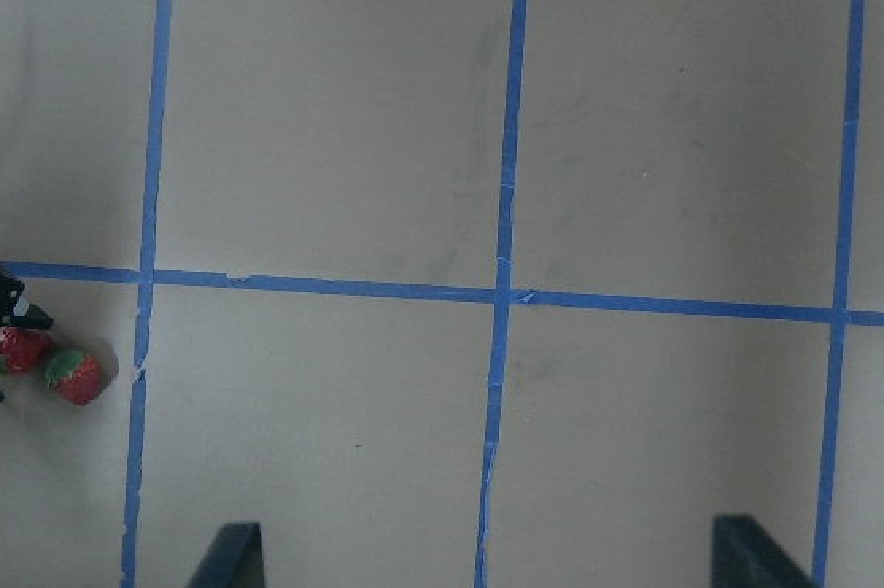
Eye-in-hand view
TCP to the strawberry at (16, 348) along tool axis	12.4 in
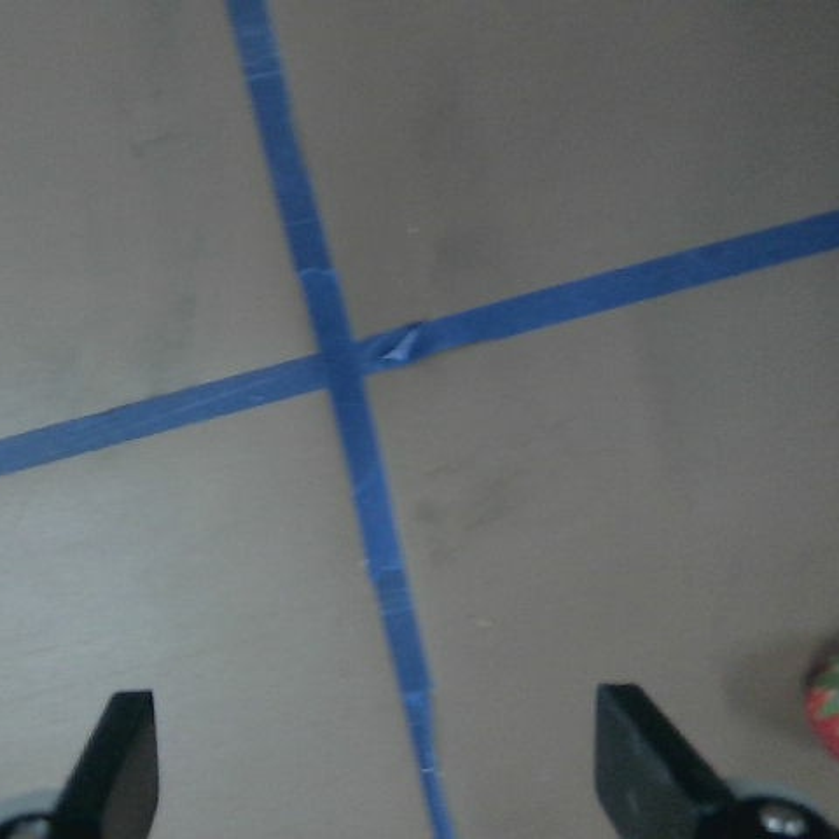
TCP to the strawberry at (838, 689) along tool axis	2.5 in
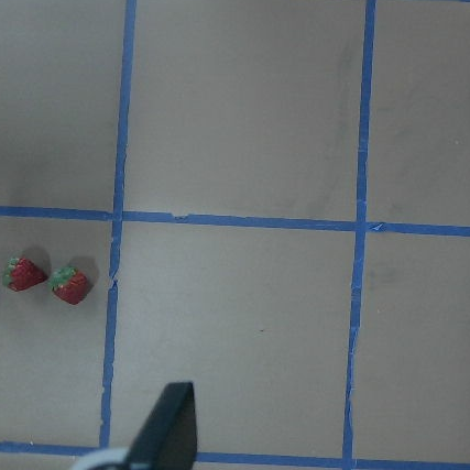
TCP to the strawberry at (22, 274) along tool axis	12.4 in
